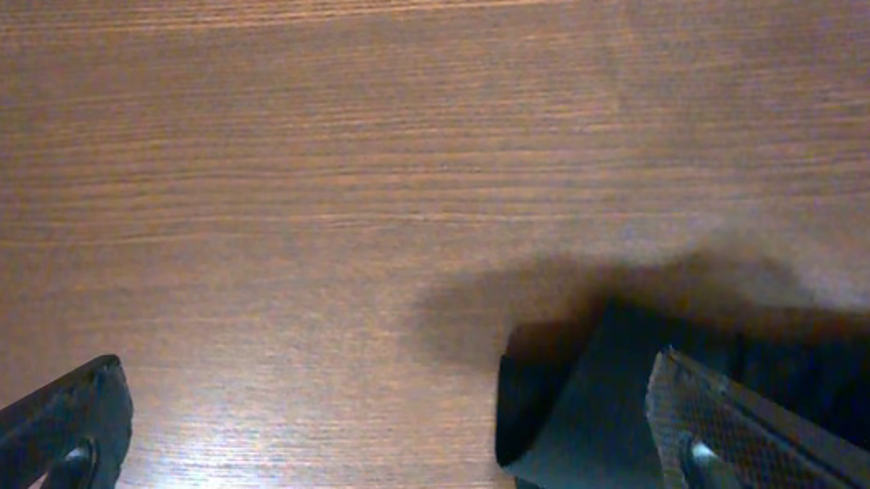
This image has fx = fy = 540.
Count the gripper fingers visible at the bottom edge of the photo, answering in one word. Two
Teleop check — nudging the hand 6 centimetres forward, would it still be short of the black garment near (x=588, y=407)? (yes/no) Yes
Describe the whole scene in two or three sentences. A brown surface with horizontal wood grain fills most of the view, with a bright reflection toward the lower left. A dark piece of fabric lies in the lower right corner, casting a soft shadow. Parts of a dark gripper show at the two bottom corners.
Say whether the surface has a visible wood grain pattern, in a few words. Yes, it has wood grain.
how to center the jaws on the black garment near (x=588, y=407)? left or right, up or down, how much Right by 8.3 centimetres and down by 10.8 centimetres
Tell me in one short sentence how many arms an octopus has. An octopus has eight arms.
